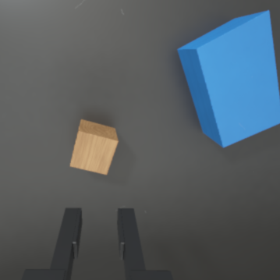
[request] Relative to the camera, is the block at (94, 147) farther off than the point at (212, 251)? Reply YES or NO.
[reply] NO.
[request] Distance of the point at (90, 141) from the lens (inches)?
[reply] Around 8.3 inches.
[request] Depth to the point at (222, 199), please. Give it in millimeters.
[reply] Estimated at 332 millimeters.
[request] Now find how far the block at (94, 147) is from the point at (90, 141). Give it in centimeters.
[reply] I get 0.8 centimeters.
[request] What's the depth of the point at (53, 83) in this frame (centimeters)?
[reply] I'd say 22.2 centimeters.
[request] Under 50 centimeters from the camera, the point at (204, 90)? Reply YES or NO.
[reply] YES.
